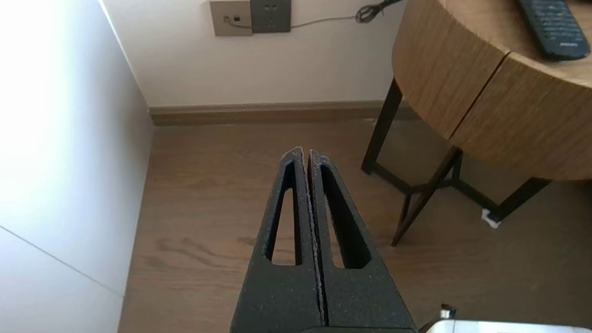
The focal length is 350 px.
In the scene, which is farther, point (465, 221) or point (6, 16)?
point (465, 221)

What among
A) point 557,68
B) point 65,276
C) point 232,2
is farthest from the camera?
point 232,2

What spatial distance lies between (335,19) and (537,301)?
78.6 cm

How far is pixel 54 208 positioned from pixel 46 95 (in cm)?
18.3

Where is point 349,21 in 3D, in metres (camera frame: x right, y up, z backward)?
(0.120, 0.328, -0.807)

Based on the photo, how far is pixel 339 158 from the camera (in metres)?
1.025

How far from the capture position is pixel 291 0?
74.9 centimetres

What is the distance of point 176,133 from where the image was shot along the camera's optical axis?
1.067 meters

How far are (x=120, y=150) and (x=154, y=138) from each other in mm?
248

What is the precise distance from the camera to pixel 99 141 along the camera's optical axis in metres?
0.707

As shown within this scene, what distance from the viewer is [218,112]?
40.94 inches

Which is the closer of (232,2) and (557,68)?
(557,68)

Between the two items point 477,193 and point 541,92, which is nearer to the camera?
point 541,92

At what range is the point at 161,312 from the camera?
0.785 metres

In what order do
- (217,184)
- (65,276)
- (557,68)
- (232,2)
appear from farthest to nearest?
(217,184) > (232,2) > (65,276) > (557,68)

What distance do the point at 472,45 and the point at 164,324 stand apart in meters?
0.789

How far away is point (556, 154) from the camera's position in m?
0.439

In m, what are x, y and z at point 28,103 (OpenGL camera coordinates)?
(-0.393, 0.093, -0.493)

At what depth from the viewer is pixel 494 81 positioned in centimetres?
40.6

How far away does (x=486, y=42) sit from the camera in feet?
1.274

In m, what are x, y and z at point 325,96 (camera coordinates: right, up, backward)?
(0.085, 0.202, -1.026)

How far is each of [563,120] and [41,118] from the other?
69.8 centimetres

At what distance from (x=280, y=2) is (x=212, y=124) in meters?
0.462
